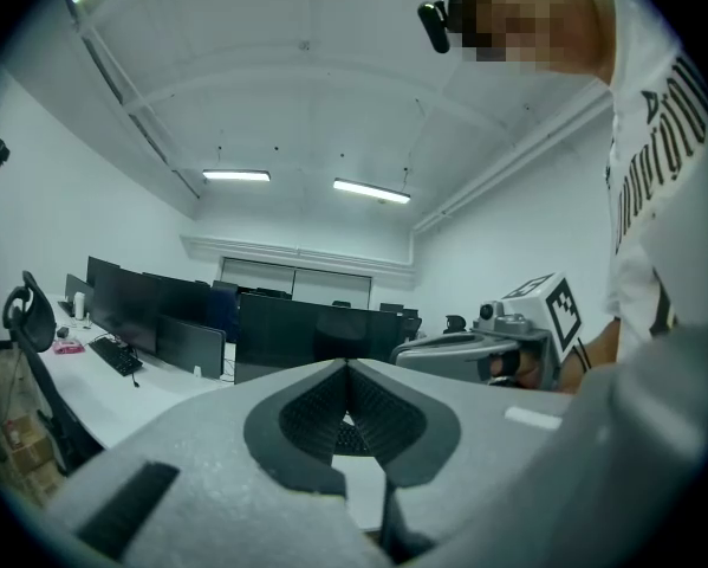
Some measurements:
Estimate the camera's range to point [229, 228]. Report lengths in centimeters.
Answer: About 338.5 centimeters.
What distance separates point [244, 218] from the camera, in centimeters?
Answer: About 343.0 centimeters.
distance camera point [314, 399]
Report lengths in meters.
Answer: About 0.075 meters.
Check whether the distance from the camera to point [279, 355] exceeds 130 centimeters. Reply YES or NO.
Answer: NO.
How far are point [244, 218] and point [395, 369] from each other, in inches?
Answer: About 174.1 inches.
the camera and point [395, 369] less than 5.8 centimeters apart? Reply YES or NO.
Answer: NO.
